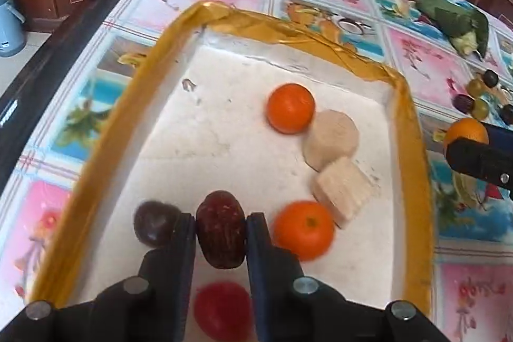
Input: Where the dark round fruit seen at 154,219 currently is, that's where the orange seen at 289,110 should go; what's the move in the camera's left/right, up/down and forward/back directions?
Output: 0.080m left, 0.060m down and 0.051m back
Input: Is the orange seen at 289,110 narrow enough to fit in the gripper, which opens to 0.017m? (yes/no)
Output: no
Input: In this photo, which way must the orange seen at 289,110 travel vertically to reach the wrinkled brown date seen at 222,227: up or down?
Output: down
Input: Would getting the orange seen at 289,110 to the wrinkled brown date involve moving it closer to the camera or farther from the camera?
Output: closer
